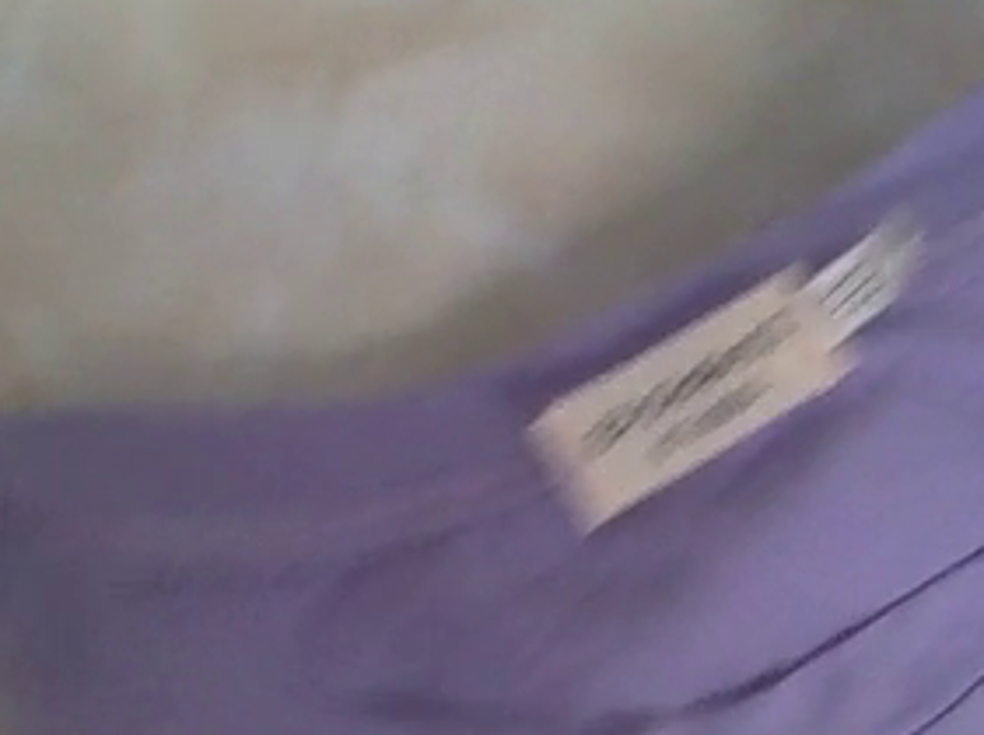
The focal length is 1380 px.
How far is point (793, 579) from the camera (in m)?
0.187
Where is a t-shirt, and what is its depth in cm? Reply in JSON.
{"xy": [562, 722], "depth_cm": 18.4}
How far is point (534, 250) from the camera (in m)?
0.213
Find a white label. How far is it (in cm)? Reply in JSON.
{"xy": [656, 418], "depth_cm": 18.2}
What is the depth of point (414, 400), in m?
0.185
